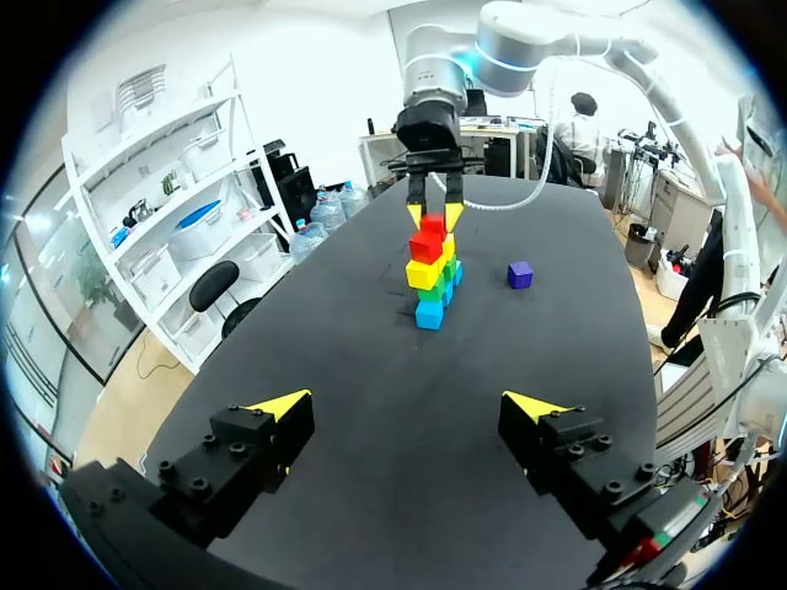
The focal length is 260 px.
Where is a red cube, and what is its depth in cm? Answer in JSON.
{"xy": [424, 245], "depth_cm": 30.1}
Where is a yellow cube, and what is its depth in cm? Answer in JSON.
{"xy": [422, 275], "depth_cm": 31.5}
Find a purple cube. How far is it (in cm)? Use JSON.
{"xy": [520, 271], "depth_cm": 37.2}
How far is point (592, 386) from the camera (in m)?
0.24
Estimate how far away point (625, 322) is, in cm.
29.3
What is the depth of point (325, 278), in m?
0.49
